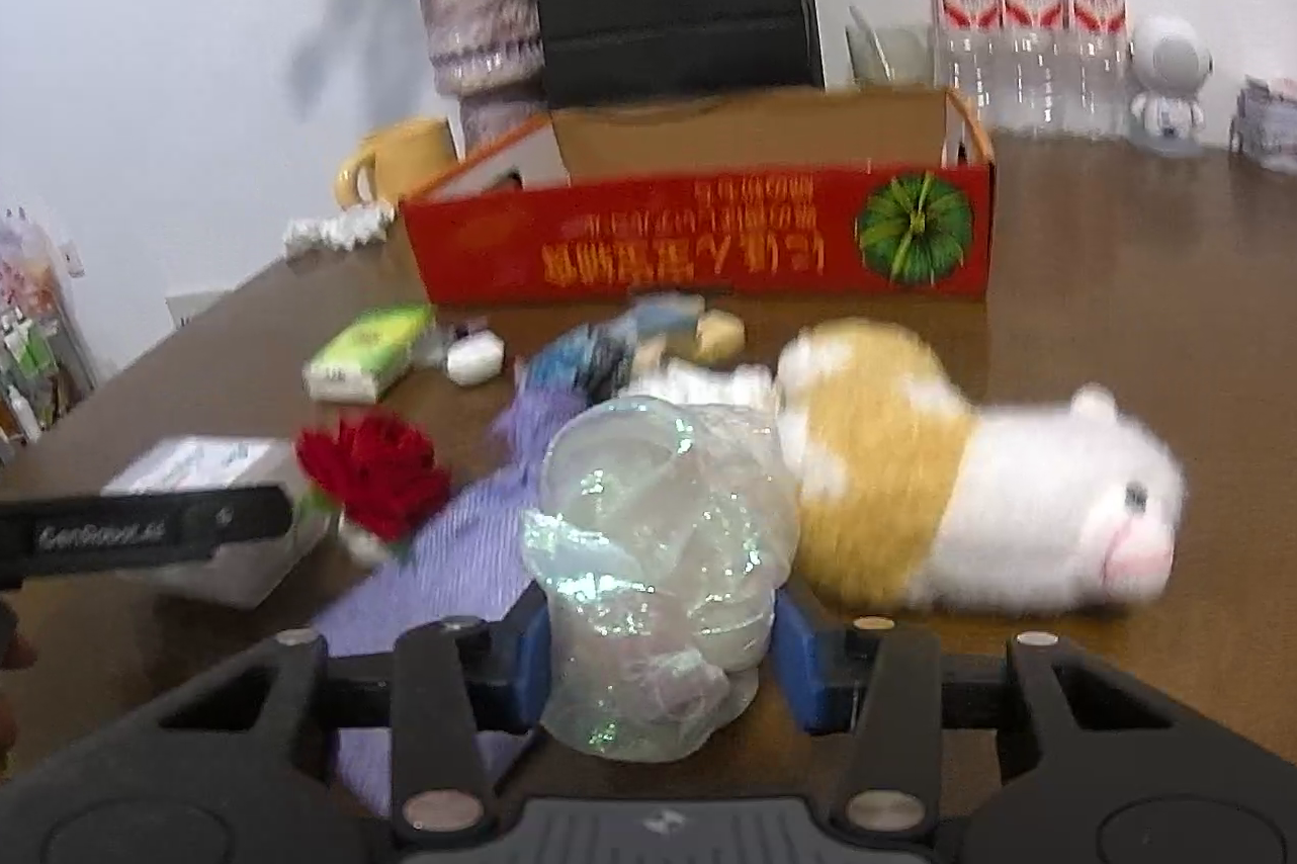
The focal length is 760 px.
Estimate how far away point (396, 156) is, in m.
0.658
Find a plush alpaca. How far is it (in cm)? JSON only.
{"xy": [967, 490], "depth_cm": 17.2}
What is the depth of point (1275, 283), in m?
0.329
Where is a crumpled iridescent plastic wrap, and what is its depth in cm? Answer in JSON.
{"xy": [655, 552], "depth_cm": 12.0}
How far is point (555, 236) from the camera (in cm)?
39.3
